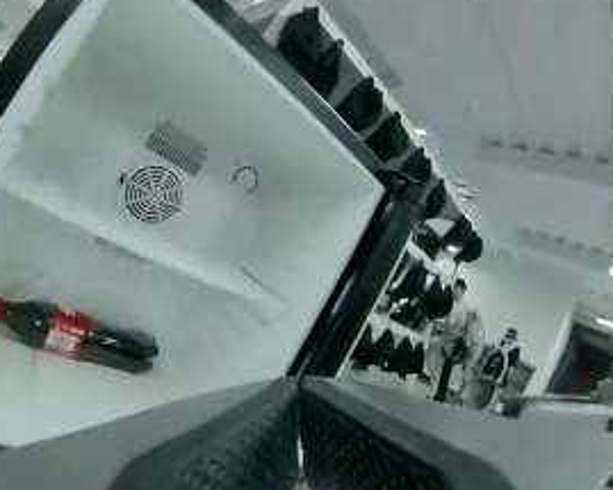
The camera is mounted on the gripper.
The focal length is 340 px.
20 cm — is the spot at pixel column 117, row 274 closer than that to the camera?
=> No
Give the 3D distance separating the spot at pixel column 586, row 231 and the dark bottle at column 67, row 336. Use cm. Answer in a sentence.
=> The 3D distance between the spot at pixel column 586, row 231 and the dark bottle at column 67, row 336 comes to 408.9 cm.
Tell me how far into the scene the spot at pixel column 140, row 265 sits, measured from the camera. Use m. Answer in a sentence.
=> Measured from the camera, the spot at pixel column 140, row 265 is 0.466 m away.
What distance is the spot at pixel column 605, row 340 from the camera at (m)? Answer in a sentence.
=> The z-distance from the camera to the spot at pixel column 605, row 340 is 3.912 m.
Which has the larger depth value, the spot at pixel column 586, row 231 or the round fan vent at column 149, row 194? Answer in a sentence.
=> Of the spot at pixel column 586, row 231 and the round fan vent at column 149, row 194, the more distant from the viewpoint is the spot at pixel column 586, row 231.
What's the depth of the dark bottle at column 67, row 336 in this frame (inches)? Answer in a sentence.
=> In this image, the depth of the dark bottle at column 67, row 336 is roughly 14.6 in.
